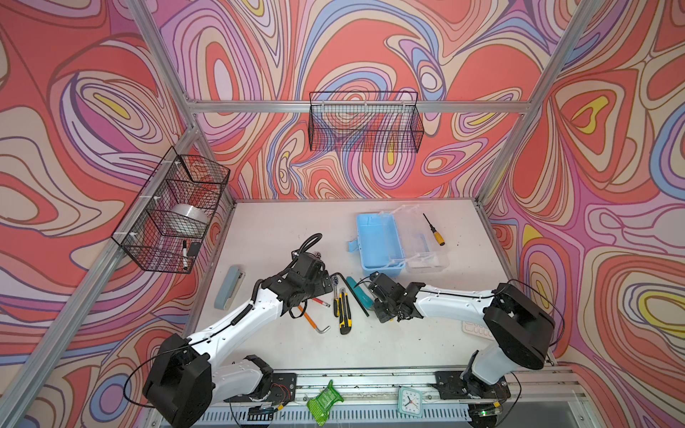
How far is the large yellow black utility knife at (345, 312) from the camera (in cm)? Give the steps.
Endpoints: (345, 289), (345, 334)
Real span ≈ 15.2 cm
Span in pixels = 334 - 289 = 45 px
Focal length ≈ 260 px
Depth = focal length * real span / span in pixels = 260 * 15.2 / 45 = 87.8 cm
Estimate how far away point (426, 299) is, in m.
0.601
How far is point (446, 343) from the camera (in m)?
0.832
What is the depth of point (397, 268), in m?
0.944
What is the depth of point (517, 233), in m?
1.025
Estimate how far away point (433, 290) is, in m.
0.611
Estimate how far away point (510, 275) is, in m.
1.038
